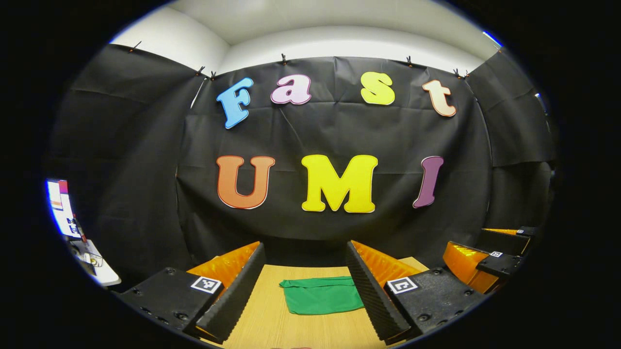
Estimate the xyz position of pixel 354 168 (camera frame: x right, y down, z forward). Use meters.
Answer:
(0.192, -0.038, 0.641)

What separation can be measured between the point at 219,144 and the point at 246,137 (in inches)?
6.23

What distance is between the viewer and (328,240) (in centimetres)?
64.7

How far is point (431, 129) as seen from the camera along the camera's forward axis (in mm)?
600

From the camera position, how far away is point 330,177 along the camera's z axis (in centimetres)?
64.7

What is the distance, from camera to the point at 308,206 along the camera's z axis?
64.7cm

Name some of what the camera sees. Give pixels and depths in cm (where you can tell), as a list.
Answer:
- black cloth wall (340, 131): 64.4 cm
- wooden tabletop (271, 325)

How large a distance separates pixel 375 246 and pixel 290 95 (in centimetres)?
95.1

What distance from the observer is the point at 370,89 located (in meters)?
0.622

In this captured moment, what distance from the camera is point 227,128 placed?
2.255ft

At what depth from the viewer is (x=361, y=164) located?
0.639 m

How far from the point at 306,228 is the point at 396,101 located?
0.826m

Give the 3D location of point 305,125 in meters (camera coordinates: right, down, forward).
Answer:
(-0.020, -0.261, 0.660)

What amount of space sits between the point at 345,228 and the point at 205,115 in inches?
39.67

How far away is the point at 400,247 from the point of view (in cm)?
63.7
